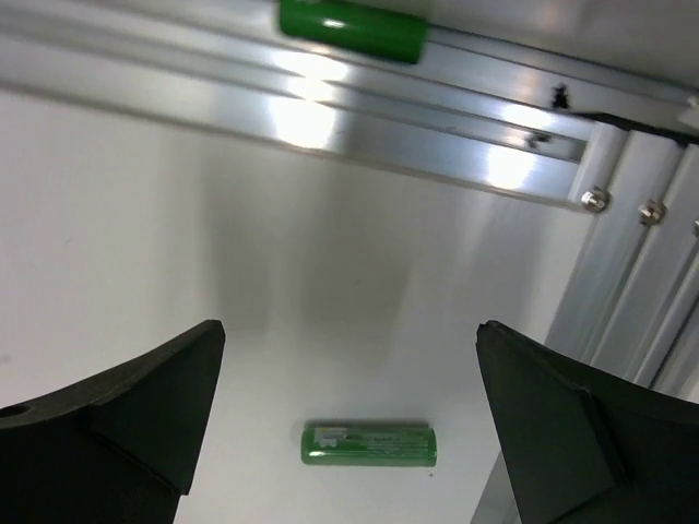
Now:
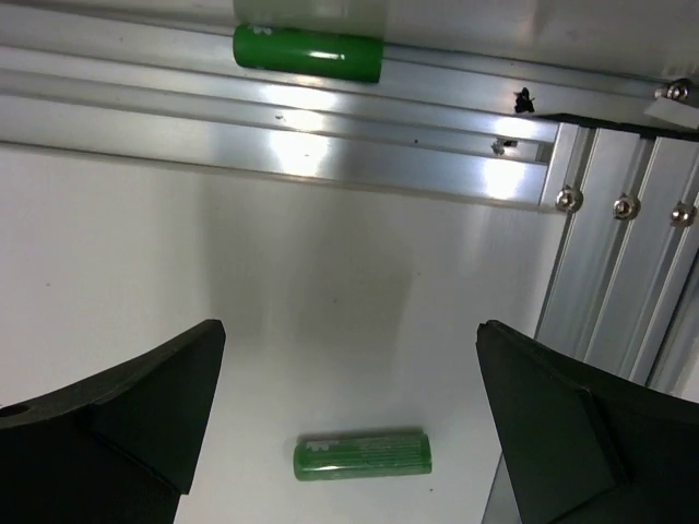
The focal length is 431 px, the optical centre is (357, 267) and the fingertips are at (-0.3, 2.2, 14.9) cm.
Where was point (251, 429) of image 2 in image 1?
[259, 412]
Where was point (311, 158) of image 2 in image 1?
[328, 132]
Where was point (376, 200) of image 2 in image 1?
[386, 181]
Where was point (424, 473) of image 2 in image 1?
[428, 465]
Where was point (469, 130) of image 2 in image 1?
[502, 120]
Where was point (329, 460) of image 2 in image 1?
[335, 446]
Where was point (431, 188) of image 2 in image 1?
[459, 176]
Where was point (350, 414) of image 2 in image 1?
[354, 402]
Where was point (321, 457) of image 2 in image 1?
[328, 443]
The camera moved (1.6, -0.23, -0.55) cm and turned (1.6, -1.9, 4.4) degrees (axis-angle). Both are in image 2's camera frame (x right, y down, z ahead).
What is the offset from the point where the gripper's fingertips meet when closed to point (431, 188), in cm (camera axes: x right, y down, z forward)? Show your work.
In image 1: (459, 176)
Lens distortion: small
Without the rotation = (459, 176) rotated by (-1.6, 1.9, -4.4) degrees = (467, 180)
Shift in x = 467 - 431 = 36 px
Pixels from centre = 467 - 357 = 110 px
Depth = (focal length * move right - pixels from centre * move ahead) / shift = (431 * 1.6 - 110 * (-0.55)) / 36 = (689.6 - (-60.5)) / 36 = 750.1 / 36 = 20.8 cm
Right of the camera = (x - centre x) * depth / focal length = (431 - 357) * 20.8 / 431 = 3.6 cm
Down from the camera = (y - centre y) * depth / focal length = (188 - 267) * 20.8 / 431 = -3.8 cm
From the fingertips = (right, down, depth) - fingertips = (3.6, -3.8, 20.8) - (-0.3, 2.2, 14.9) = (3.9, -6.0, 5.9) cm
Between the fingers? no
